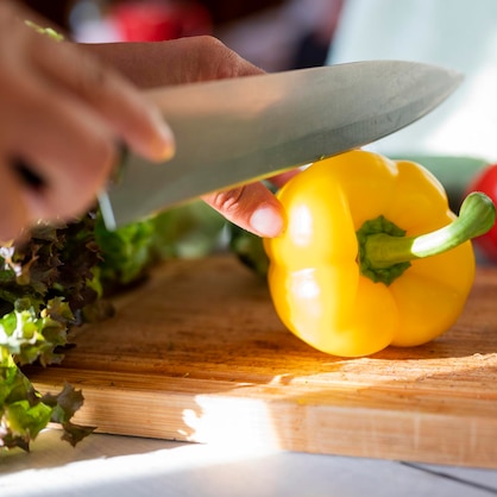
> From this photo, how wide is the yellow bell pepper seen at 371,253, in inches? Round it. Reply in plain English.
Somewhere near 3 in.
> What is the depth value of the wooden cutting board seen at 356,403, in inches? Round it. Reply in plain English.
Approximately 20 in.
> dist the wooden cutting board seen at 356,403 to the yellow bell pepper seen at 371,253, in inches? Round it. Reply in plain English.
That's roughly 3 in.
